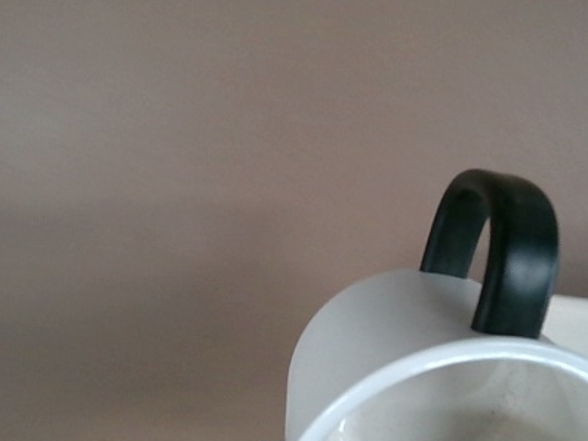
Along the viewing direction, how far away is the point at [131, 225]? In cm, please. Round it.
36cm
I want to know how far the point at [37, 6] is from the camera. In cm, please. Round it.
35cm
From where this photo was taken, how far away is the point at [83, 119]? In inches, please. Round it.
14in
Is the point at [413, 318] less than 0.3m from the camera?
Yes
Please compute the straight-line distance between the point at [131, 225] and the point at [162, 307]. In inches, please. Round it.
2in
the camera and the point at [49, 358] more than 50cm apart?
No
